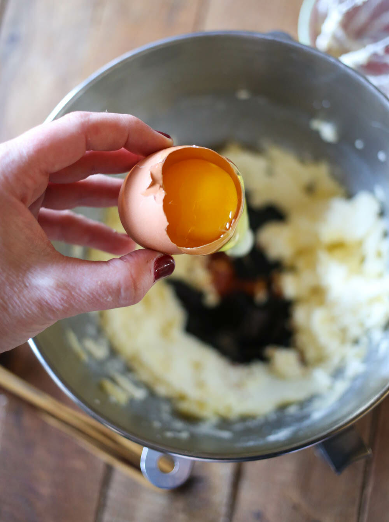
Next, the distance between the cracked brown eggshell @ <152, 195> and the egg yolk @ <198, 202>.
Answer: 0.019 m
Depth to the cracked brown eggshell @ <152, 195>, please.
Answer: 0.224 m
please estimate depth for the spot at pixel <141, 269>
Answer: 0.227 m
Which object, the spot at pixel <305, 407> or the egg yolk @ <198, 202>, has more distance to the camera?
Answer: the spot at pixel <305, 407>
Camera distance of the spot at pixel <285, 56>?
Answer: 0.289 m
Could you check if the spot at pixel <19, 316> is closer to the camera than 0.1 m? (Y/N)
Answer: N
